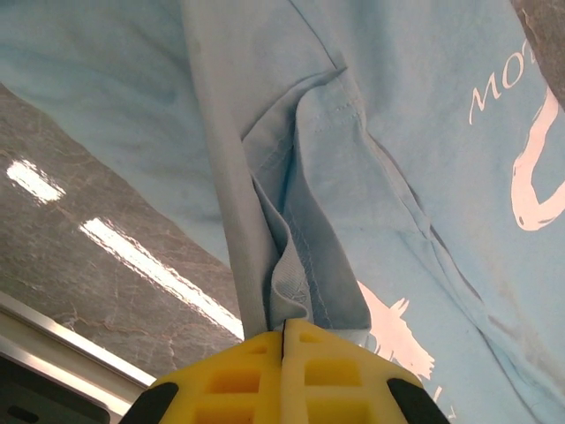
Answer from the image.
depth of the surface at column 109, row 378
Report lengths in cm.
19.8 centimetres
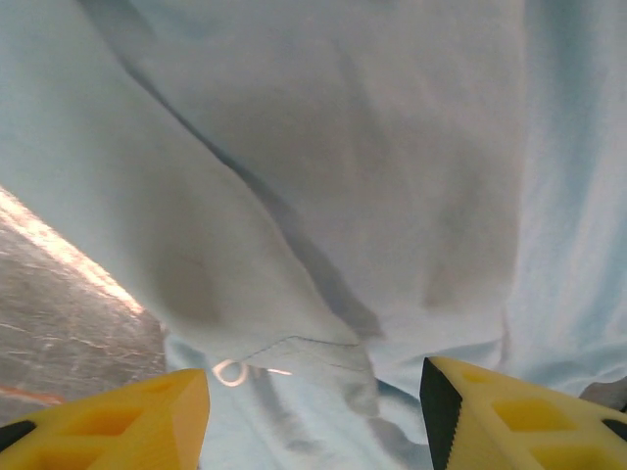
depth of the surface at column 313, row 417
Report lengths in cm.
15.3 centimetres
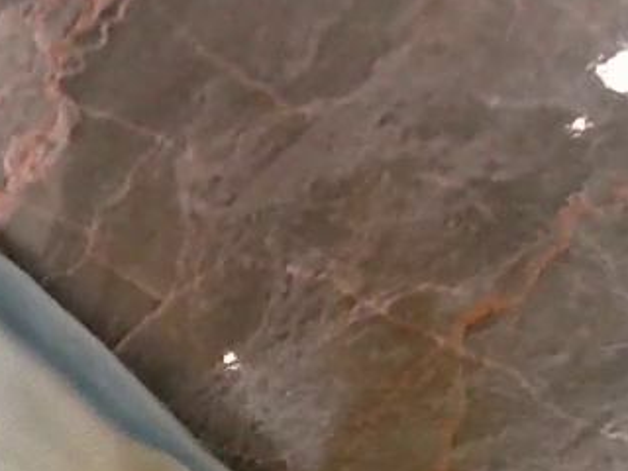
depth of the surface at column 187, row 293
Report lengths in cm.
7.7 centimetres
